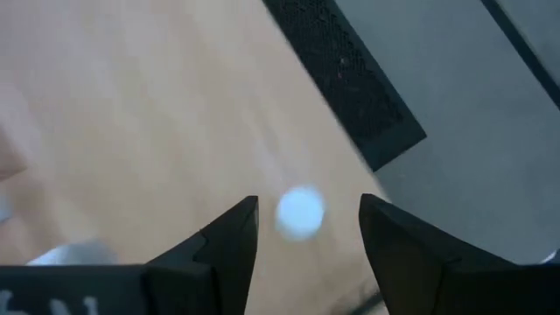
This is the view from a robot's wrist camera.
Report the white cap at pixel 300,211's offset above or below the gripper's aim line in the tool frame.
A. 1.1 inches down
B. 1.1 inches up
A

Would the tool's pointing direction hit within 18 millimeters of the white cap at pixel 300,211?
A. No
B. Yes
A

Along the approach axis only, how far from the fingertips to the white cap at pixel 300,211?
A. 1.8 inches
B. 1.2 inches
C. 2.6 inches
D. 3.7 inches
A

